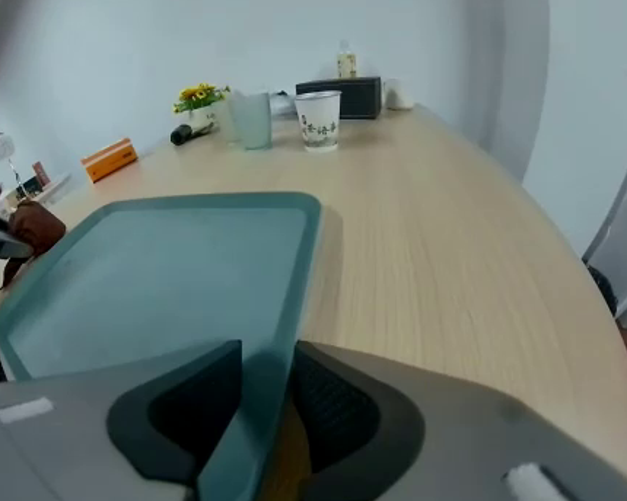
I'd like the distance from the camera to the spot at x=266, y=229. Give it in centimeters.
19.3

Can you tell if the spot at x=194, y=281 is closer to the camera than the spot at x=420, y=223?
Yes

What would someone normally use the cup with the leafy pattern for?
It is normally used for holding a drink.

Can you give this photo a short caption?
Robot gripper over a tabletop tray

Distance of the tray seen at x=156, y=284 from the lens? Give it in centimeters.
14.1

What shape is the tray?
Rectangular with rounded corners

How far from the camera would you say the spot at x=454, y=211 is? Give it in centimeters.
19.7

